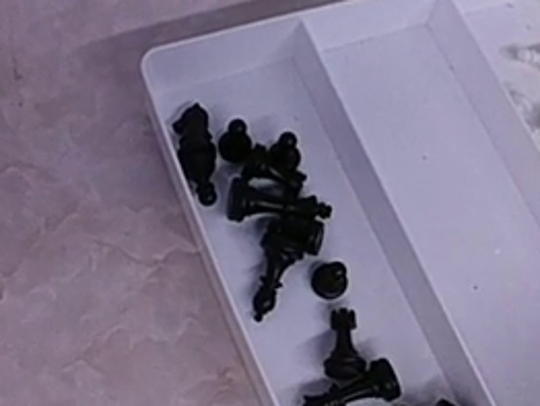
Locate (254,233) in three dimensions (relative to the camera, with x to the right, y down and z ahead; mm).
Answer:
(-7, 14, 325)

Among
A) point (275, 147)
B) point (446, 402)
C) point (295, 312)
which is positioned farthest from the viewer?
point (275, 147)

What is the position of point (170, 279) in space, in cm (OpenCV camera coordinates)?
(-4.4, 3.3, 31.7)

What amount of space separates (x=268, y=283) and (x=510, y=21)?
0.209m

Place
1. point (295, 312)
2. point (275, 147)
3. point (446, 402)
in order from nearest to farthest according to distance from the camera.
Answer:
point (446, 402)
point (295, 312)
point (275, 147)

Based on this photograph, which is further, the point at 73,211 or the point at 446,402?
the point at 73,211

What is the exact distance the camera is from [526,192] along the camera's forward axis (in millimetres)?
344

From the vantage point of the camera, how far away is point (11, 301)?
30.5 centimetres

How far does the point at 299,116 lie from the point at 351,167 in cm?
3.9

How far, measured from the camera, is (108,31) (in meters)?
0.361

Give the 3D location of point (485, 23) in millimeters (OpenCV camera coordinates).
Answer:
(120, -100, 386)

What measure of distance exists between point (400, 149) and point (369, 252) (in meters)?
0.057

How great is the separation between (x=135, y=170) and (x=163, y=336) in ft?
0.258

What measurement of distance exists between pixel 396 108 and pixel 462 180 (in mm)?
49

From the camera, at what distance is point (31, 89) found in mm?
345

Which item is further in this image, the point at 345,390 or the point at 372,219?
the point at 372,219

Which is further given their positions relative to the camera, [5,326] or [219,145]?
[219,145]

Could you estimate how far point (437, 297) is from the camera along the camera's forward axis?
0.961 feet

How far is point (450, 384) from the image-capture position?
30.4 cm

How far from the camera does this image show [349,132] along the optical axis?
32.4 cm

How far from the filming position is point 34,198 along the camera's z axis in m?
0.324

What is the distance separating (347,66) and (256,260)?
0.375ft

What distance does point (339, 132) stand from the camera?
1.095 feet
